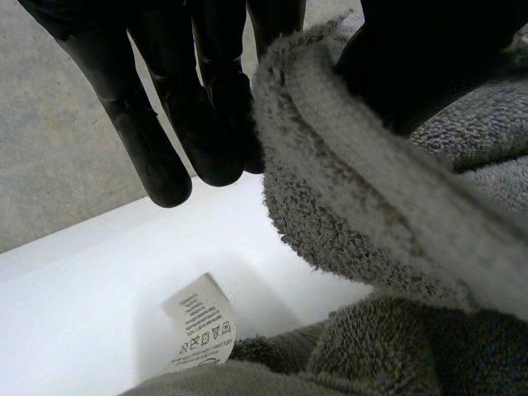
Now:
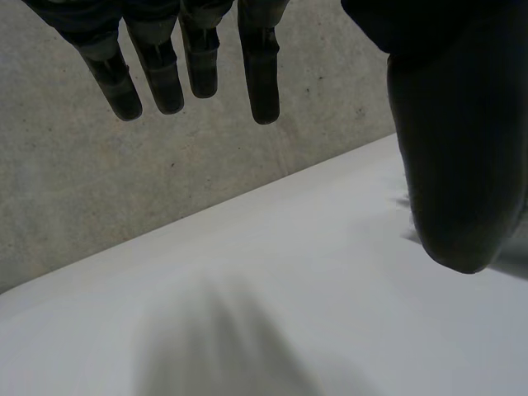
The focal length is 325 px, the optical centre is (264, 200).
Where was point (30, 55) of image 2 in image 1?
out of view
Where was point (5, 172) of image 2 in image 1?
out of view
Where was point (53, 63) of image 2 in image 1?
out of view
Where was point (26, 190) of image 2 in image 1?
out of view
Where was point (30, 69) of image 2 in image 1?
out of view
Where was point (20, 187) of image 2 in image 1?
out of view
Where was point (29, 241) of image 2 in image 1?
out of view
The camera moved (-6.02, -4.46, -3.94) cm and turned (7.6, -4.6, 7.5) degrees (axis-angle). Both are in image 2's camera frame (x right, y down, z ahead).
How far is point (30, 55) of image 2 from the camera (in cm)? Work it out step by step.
Same point in image 1: out of view, so can't triangulate
Depth by eye ≈ 52.5 cm
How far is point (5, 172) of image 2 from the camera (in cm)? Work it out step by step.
Same point in image 1: out of view, so can't triangulate
Depth by eye ≈ 52.7 cm
